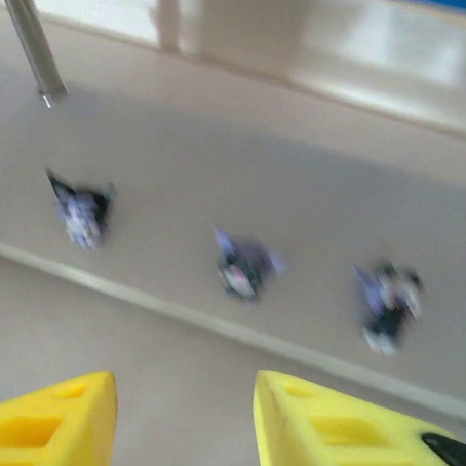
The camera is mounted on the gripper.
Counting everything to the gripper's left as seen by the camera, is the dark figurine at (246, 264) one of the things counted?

No.

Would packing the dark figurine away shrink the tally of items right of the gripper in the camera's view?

Yes.

